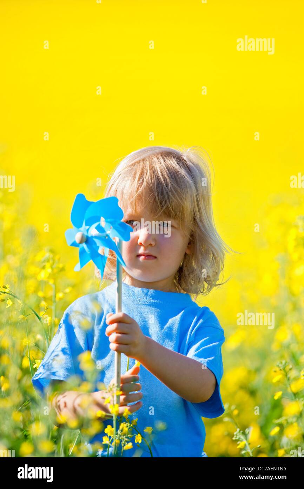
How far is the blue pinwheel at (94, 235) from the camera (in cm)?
167.0
